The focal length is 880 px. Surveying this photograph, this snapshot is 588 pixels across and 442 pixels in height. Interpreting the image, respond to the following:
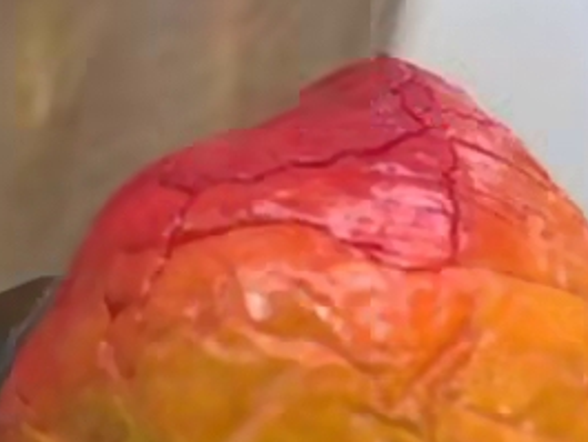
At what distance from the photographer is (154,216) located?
0.201 feet

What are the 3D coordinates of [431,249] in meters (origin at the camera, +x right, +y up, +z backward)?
(0.009, -0.002, -0.060)

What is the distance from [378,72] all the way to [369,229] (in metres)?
0.021

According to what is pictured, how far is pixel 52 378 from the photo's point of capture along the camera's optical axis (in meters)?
0.059

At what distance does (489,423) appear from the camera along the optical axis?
56 millimetres

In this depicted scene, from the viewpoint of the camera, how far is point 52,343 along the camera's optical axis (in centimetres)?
6.1

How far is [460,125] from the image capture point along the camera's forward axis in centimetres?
7.0

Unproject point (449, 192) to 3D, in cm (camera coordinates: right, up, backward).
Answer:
(1.1, 0.2, -6.4)

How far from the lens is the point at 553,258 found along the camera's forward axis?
0.064 meters

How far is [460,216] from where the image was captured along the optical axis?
6.3cm

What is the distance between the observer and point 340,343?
0.182 feet

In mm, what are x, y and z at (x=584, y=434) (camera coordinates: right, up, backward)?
(18, -14, -59)

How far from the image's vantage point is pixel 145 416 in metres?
0.054
